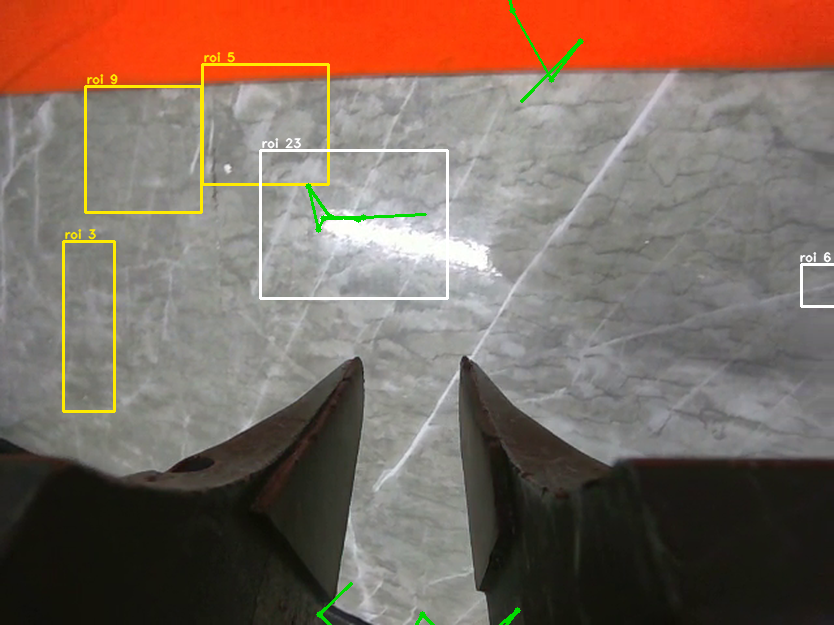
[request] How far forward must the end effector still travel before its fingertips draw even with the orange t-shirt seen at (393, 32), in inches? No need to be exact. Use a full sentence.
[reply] Projected onto the approach axis, the distance from the fingertips to the orange t-shirt seen at (393, 32) comes to 4 inches.
